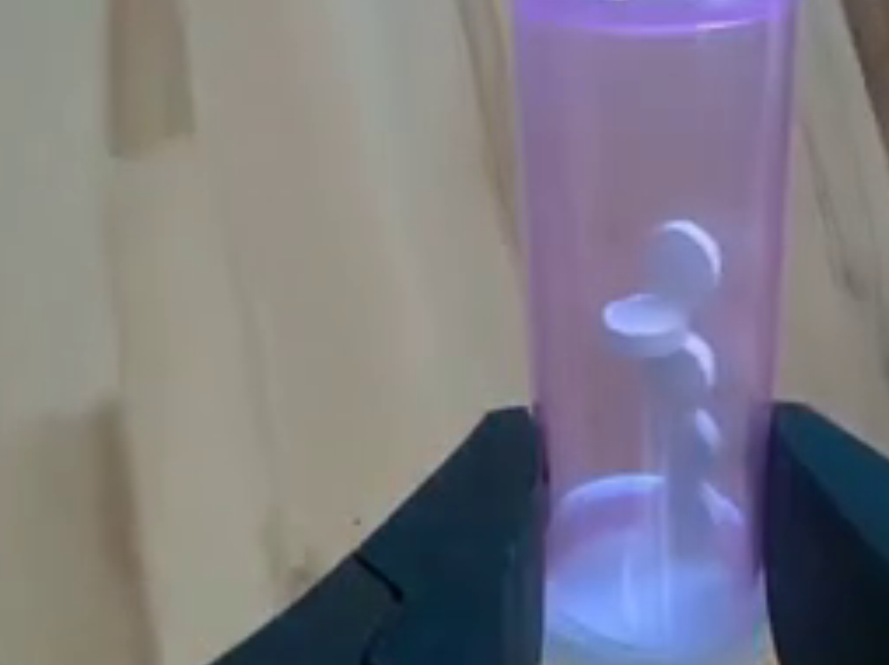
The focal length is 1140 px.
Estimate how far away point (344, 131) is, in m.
0.32
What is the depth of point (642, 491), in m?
0.10
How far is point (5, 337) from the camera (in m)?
0.34
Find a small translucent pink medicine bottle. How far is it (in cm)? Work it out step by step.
Position in the image: (649, 33)
Edge pixels: (533, 325), (775, 325)
Apparent size = 775 - 533 = 242 px
True size ≈ 2.1 cm
Distance from the camera = focal length × true size / apparent size = 1140 × 2.1 / 242 = 9.9 cm
